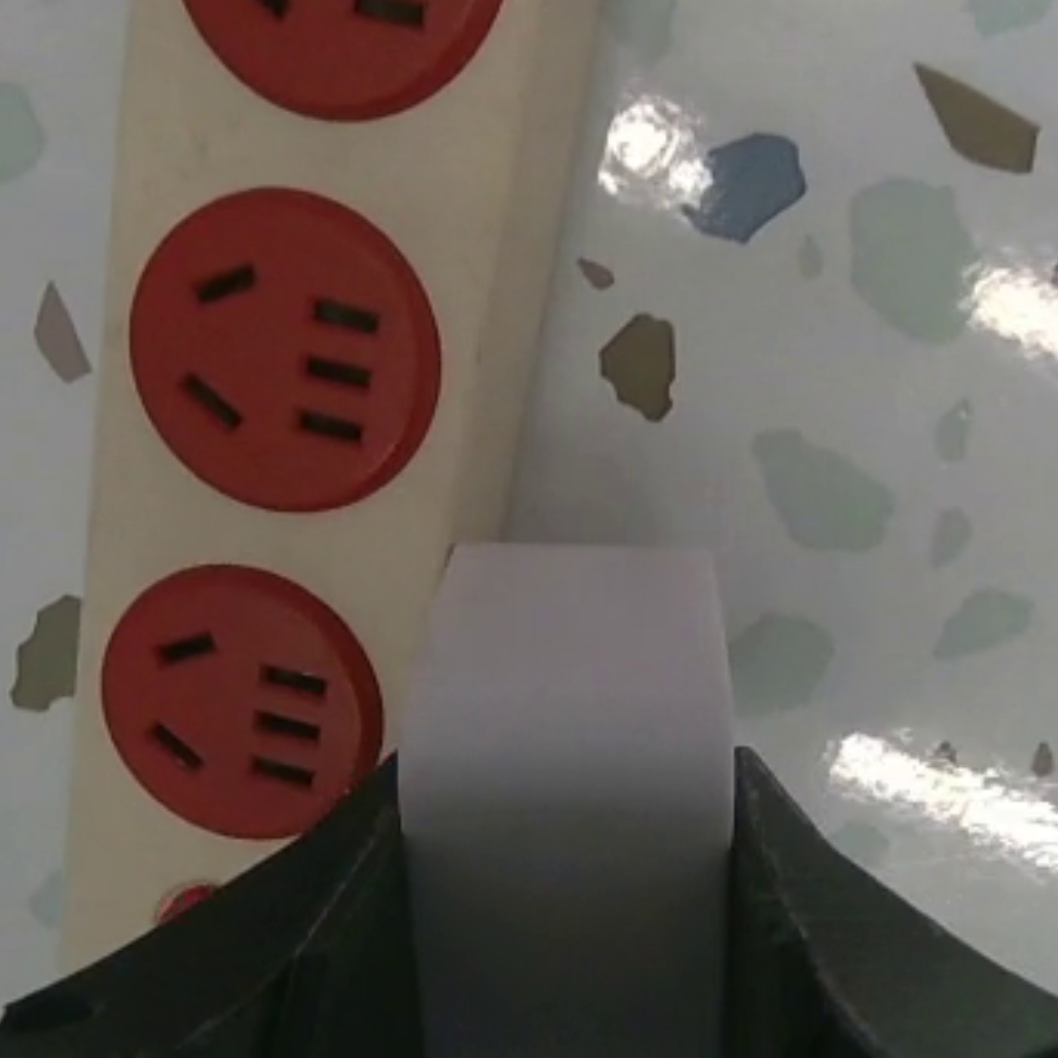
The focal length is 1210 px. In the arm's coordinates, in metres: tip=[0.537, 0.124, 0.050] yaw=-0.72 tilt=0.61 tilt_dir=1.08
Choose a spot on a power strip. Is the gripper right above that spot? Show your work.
Power strip: pixel (365, 1)
Where the gripper would land: (582, 763)
Error right in the image ~ -0.023 m
Error up in the image ~ 0.087 m
Image right, in the arm's axes = (cos(yaw), sin(yaw)) = (cos(-0.72), sin(-0.72)) = (0.752, -0.659)
Image up, in the arm's axes = (-sin(yaw), cos(yaw)) = (0.659, 0.752)
Move = error right * image right + error up * image up = -0.023 * (0.752, -0.659) + 0.087 * (0.659, 0.752) = (0.040, 0.081) m
Target = tip + move = (0.537, 0.124) + (0.040, 0.081) = (0.577, 0.205) m
Length of the move = sqrt(0.040**2 + 0.081**2) = 0.090 m
Lined up (within 0.02 m)? 0.090 >= 0.02, so no
